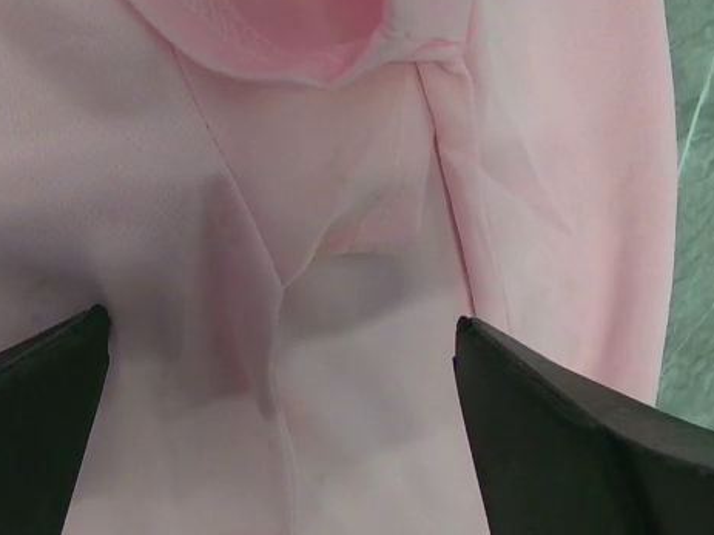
**Can you see whether the spot at (572,40) or the spot at (350,141) is farther from the camera?**
The spot at (572,40)

**what depth is the spot at (634,14) at**
20.9 centimetres

**More than 10 centimetres between the camera and the spot at (609,179)?**
Yes

